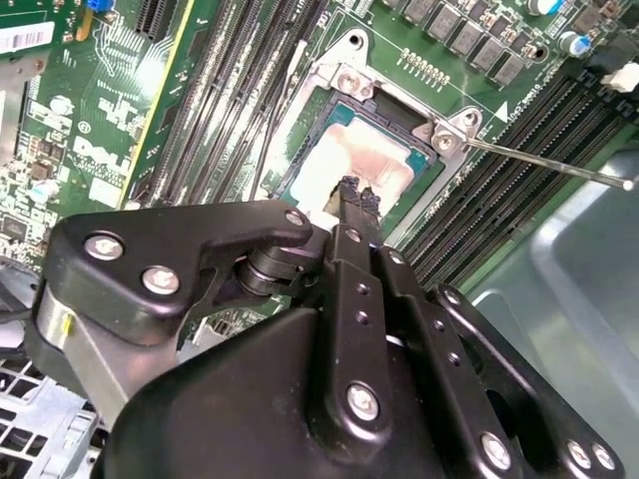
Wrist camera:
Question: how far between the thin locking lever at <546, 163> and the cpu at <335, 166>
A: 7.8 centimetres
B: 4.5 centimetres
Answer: A

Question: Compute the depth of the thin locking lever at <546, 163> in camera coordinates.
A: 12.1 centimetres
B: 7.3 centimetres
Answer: A

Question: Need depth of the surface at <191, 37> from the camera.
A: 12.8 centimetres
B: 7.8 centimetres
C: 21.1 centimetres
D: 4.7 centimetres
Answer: A

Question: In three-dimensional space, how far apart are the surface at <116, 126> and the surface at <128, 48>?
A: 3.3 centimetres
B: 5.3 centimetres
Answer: A

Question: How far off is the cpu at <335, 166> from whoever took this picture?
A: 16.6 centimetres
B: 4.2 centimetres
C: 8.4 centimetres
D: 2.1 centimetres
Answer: A

